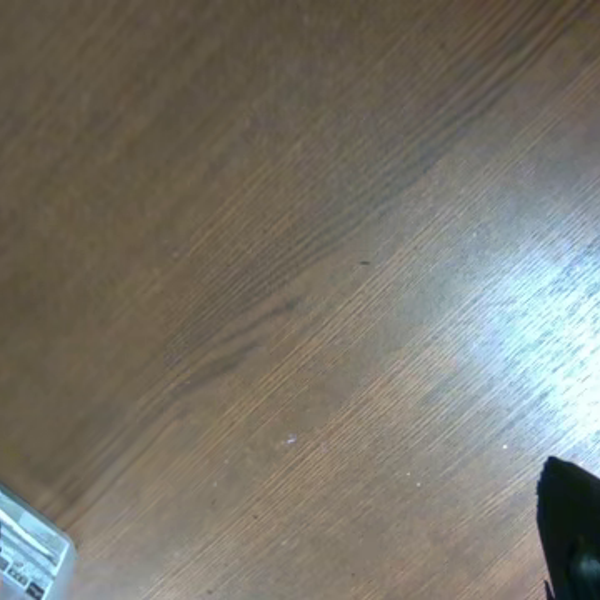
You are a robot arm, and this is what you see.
Teleop check — nudging the hand 0.07 m forward, would it still be short of the container seen at (x=27, y=552)?
(A) No
(B) Yes
Answer: B
Should you shift left or right to be lined up with the container seen at (x=27, y=552)?
(A) right
(B) left
Answer: B
In the wrist camera's image, what's the vertical gap between the container seen at (x=27, y=552) and the gripper's pointing direction?
(A) up by 0.19 m
(B) down by 0.19 m
Answer: B
